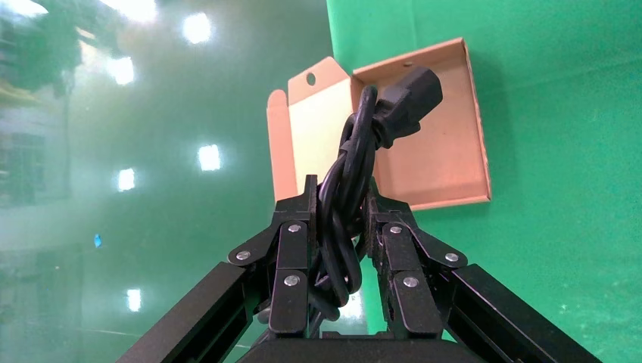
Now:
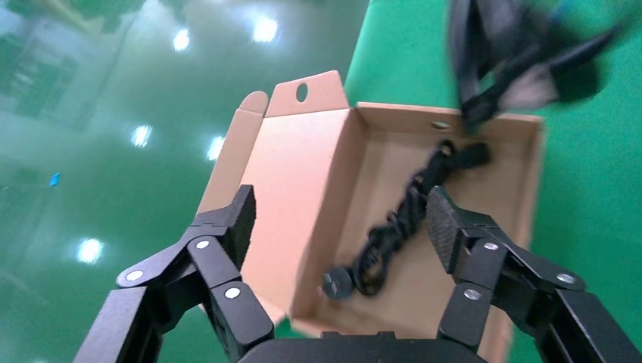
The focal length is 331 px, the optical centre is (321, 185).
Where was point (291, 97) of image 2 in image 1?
[304, 85]
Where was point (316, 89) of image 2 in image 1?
[320, 74]
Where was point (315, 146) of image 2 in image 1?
[337, 110]
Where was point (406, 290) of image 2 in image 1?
[429, 169]
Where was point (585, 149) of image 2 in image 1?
[498, 42]
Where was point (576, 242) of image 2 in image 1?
[511, 98]
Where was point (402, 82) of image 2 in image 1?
[372, 44]
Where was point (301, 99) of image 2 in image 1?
[312, 83]
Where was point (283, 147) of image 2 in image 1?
[314, 120]
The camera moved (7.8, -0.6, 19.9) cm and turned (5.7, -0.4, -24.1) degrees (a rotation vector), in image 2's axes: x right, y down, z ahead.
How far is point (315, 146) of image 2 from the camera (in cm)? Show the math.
Match in image 1: (337, 110)
Lens distortion: small
Without the rotation = (337, 110) rotated by (-5.7, 0.4, 24.1) degrees = (361, 156)
Shift in x = 361 - 315 = 46 px
Pixels from centre = 361 - 321 = 40 px
Depth = (focal length × move right - pixels from centre × move ahead) / shift = (331 × 7.8 - 40 × 19.9) / 46 = (2581.8 - 796) / 46 = 1785.8 / 46 = 38.8 cm
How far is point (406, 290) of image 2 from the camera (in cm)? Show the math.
Match in image 1: (429, 169)
Lens distortion: small
Without the rotation = (429, 169) rotated by (-5.7, 0.4, 24.1) degrees = (422, 247)
Shift in y = 247 - 290 = -43 px
Pixels from centre = 247 - 185 = 62 px
Depth = (focal length × move down - pixels from centre × move ahead) / shift = (331 × (-0.6) - 62 × 19.9) / (-43) = (-198.6 - 1233.8) / (-43) = -1432.4 / (-43) = 33.3 cm
